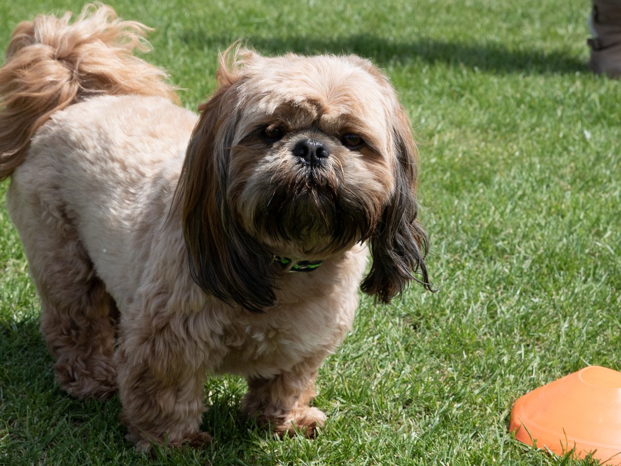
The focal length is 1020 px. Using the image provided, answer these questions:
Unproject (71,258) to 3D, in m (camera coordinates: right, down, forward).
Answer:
(-0.79, 0.09, 3.33)

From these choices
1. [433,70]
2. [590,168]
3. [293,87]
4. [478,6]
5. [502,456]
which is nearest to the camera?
[293,87]

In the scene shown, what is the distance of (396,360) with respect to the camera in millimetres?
3599

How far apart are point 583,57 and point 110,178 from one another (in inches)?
186

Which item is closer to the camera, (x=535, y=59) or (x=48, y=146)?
(x=48, y=146)

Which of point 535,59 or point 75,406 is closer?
point 75,406

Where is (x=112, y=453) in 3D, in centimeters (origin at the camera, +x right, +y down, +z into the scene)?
(-59, 66, 304)

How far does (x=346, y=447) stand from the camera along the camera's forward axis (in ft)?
10.2

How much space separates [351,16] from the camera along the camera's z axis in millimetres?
7679

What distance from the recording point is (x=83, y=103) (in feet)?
11.4

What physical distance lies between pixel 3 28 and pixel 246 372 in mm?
4635

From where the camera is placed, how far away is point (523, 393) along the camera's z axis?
3.46 metres

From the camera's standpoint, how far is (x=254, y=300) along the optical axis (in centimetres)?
272

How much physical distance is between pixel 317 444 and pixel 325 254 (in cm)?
71

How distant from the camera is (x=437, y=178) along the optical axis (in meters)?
4.97

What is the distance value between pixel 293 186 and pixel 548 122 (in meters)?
3.53

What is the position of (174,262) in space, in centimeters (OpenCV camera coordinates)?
(-38, 8, 285)

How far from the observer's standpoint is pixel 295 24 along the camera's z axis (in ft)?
24.0

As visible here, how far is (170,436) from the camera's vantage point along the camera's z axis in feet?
9.84

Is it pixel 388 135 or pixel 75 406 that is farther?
pixel 75 406

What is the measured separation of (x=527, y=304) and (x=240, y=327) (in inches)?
59.3

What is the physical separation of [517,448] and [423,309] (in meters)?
0.88

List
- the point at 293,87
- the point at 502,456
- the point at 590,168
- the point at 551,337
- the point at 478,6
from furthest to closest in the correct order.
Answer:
the point at 478,6
the point at 590,168
the point at 551,337
the point at 502,456
the point at 293,87
